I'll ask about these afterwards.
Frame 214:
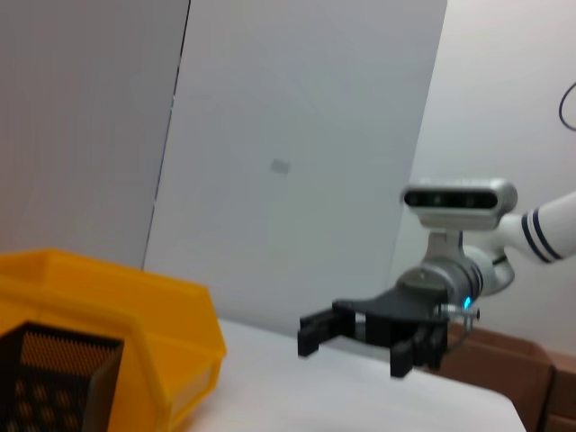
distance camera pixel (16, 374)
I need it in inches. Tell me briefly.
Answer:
Looks like 12.7 inches.
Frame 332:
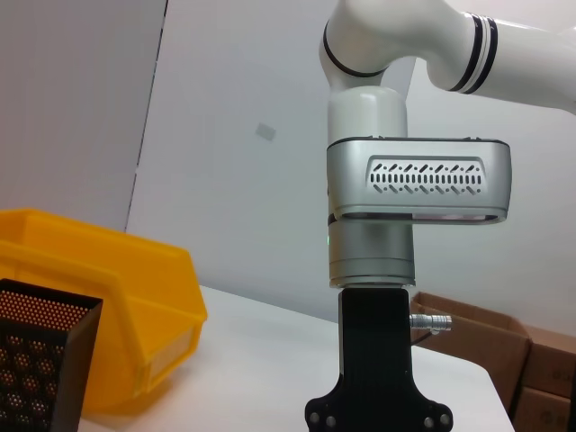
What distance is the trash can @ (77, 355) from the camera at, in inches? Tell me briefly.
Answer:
Roughly 14.0 inches from the viewpoint.
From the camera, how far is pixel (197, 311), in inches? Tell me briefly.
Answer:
21.8 inches, roughly.
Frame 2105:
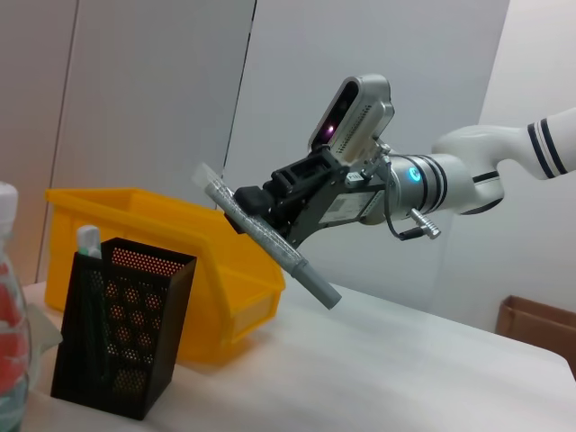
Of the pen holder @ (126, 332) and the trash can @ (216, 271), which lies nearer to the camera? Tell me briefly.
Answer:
The nearer one is the pen holder.
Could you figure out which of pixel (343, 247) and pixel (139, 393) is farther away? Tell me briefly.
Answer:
Pixel (343, 247) is farther.
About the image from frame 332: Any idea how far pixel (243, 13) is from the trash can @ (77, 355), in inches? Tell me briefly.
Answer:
I'd say 26.5 inches.
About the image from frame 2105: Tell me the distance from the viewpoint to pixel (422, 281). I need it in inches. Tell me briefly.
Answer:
About 36.1 inches.
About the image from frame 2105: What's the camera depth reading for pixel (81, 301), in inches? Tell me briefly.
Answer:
Roughly 15.4 inches from the viewpoint.
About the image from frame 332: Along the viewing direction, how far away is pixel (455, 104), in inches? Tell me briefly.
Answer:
Looks like 112.1 inches.
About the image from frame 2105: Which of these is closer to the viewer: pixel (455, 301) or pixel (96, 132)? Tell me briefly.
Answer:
The closer one is pixel (96, 132).
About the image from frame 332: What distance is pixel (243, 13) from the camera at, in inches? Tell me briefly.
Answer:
Roughly 34.7 inches.
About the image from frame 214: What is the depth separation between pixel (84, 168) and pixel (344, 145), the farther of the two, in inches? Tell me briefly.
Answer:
6.2 inches more distance.
